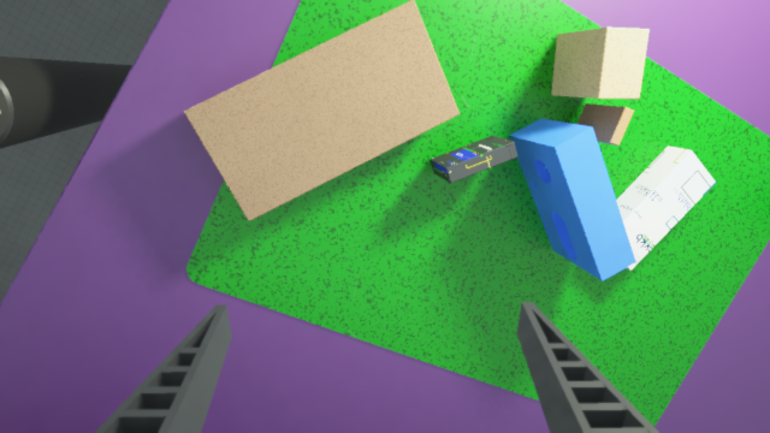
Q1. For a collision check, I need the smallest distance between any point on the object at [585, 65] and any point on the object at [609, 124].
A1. 0.009 m

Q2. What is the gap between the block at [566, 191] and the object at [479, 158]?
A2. 0.020 m

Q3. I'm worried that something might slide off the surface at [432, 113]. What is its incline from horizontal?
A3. 0°

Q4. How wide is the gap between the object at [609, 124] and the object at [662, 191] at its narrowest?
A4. 0.098 m

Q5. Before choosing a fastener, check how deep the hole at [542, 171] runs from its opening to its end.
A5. 0.010 m

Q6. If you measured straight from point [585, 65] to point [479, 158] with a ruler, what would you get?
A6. 0.143 m

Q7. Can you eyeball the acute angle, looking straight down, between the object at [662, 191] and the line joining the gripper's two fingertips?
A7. 46°

